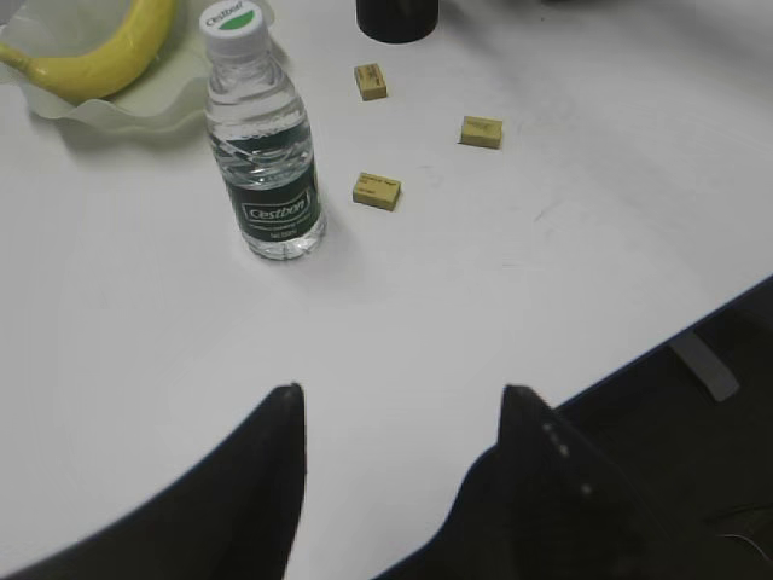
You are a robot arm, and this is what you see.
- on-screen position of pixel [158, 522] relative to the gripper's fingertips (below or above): Below.
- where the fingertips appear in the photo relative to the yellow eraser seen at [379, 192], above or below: Below.
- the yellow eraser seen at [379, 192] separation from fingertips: 12.9 inches.
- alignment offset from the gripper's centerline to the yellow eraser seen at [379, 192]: Left: 0.4 inches, down: 1.1 inches.
